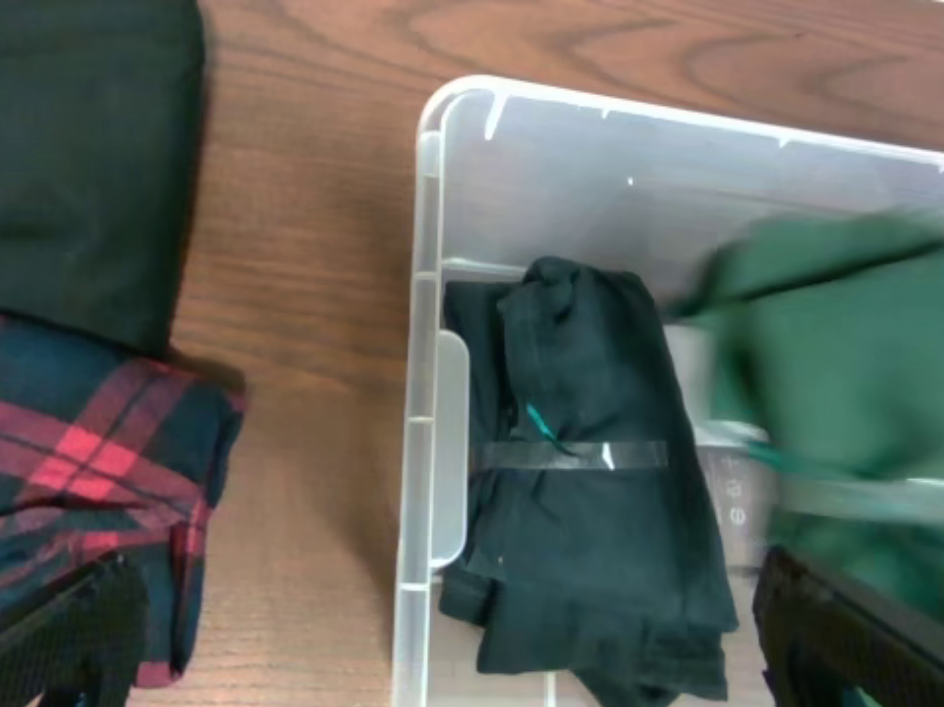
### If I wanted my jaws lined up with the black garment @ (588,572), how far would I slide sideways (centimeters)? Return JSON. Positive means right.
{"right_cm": 6.5}

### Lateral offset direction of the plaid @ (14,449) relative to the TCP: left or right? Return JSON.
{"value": "left"}

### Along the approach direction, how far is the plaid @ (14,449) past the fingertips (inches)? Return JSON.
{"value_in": 5.5}

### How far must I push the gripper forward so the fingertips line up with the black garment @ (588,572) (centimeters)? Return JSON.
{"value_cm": 13.6}

